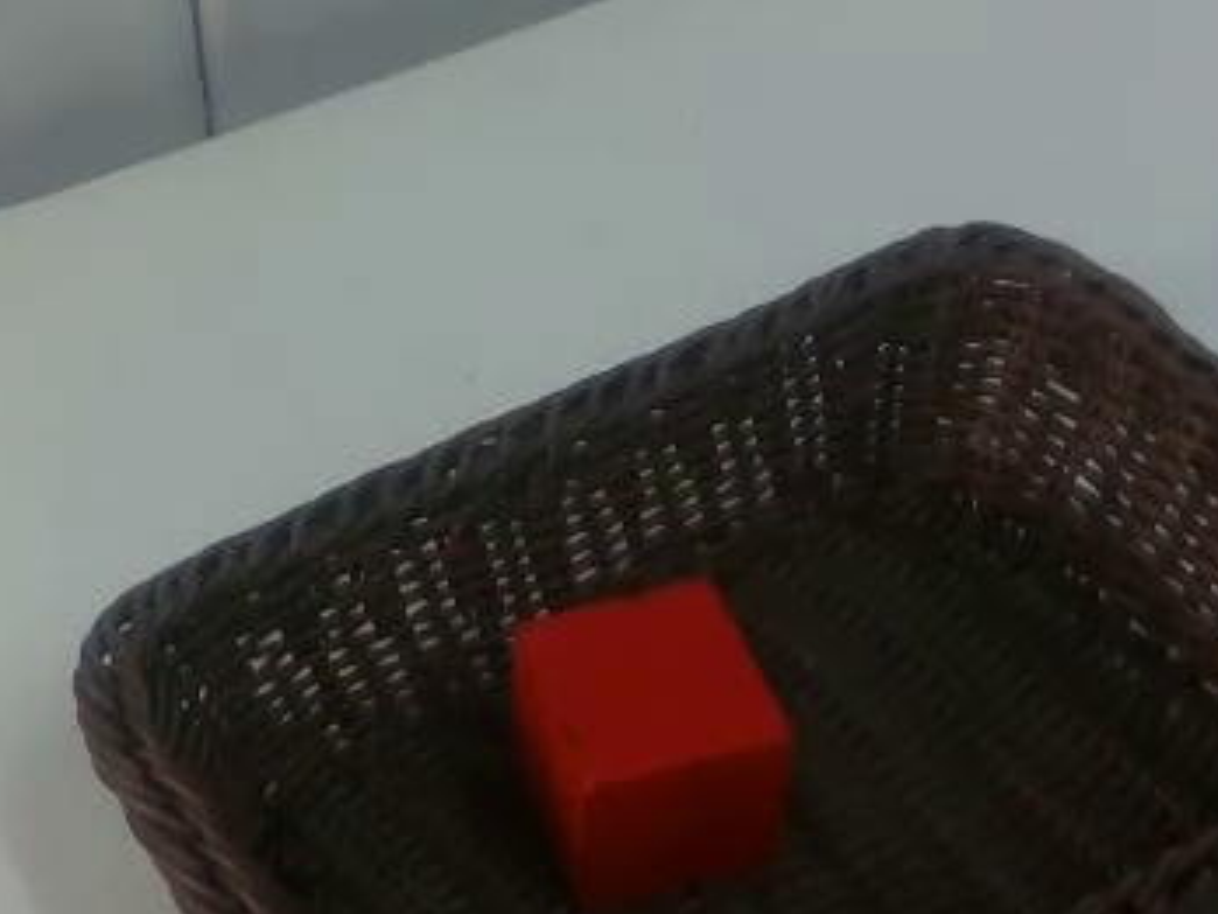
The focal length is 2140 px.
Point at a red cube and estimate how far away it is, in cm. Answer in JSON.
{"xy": [656, 733], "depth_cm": 47.2}
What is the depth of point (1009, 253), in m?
0.570
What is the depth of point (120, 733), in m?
0.474
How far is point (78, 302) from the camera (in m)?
0.669
